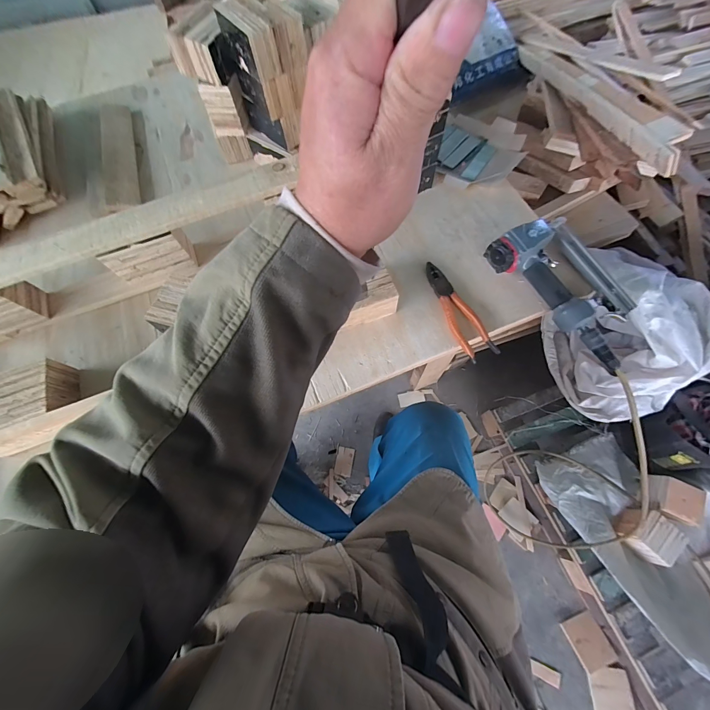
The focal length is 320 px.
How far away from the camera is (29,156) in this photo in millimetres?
697

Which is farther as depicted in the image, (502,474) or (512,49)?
(512,49)

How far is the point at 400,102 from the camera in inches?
5.22

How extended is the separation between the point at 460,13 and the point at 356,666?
30.1 centimetres

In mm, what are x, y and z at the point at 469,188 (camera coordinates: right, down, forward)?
(237, -343, 655)

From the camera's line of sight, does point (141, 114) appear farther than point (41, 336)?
Yes

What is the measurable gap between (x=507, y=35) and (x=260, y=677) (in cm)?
183.2

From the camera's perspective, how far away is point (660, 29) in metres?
1.300

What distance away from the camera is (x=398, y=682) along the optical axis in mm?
174

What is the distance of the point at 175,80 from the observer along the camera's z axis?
91.7cm

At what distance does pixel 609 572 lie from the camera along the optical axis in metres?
0.770

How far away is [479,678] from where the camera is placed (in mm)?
302

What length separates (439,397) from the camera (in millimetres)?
1162

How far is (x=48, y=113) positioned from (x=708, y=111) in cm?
206.6

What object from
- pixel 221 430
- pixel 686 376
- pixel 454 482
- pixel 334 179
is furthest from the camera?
pixel 686 376

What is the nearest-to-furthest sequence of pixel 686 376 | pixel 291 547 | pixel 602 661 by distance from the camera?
pixel 291 547
pixel 686 376
pixel 602 661

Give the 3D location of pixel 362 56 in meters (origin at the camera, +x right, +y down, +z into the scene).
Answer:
(0.003, -0.118, 0.126)

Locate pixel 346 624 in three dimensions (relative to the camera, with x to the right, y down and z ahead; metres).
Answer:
(-0.006, 0.170, 0.200)

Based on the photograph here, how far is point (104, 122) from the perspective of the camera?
2.710 feet

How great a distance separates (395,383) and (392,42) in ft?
3.522

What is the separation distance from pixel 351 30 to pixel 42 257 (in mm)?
643

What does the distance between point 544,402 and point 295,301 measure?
1.047m

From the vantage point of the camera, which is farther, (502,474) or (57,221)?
(502,474)
